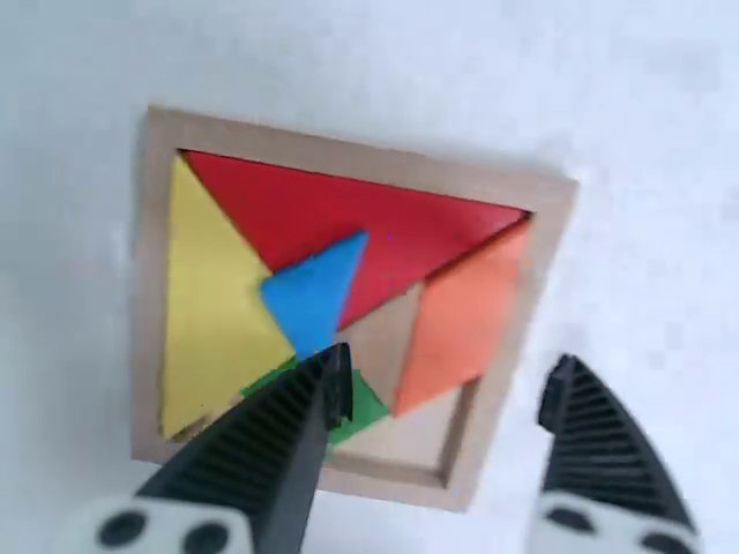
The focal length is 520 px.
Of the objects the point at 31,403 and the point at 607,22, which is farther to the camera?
the point at 31,403

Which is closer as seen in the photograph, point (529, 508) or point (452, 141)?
point (452, 141)

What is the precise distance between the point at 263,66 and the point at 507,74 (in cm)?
6.9

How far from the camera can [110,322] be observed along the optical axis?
7.21 inches

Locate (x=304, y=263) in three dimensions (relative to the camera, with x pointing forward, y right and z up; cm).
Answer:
(16.2, -1.8, 0.2)

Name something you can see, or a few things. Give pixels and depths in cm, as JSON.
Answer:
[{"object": "blue triangle", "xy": [314, 290], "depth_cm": 16.4}, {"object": "yellow triangle", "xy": [209, 313], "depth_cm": 17.0}, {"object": "red triangle", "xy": [348, 221], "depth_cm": 15.9}, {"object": "orange parallelogram", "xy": [462, 317], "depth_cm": 16.9}, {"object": "square wooden tray", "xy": [348, 159], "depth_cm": 15.7}]

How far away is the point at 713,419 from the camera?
0.619ft

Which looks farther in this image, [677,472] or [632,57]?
[677,472]

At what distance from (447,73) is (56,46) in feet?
0.368

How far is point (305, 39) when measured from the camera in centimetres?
14.7

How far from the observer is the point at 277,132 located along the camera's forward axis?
6.10 inches

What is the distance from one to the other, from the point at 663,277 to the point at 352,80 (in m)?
0.116

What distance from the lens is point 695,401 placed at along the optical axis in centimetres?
18.6

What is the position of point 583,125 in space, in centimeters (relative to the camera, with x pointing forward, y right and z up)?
(15.3, 6.4, 4.2)

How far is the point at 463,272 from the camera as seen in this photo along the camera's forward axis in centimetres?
16.3

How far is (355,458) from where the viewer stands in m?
0.197

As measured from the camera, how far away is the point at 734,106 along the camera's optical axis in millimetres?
150

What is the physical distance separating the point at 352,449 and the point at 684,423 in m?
0.120
